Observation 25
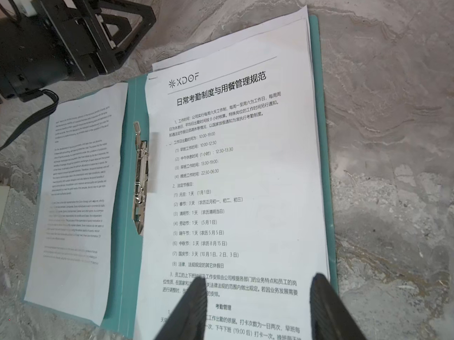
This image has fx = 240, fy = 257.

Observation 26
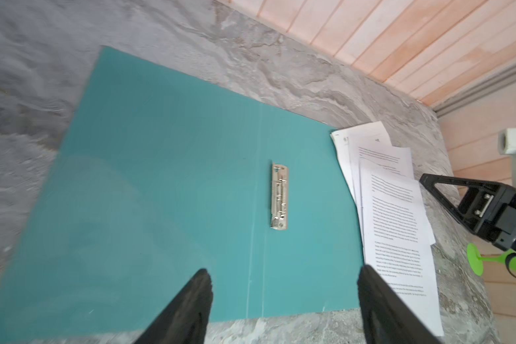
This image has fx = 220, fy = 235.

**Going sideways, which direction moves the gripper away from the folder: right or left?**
right

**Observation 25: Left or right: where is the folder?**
left

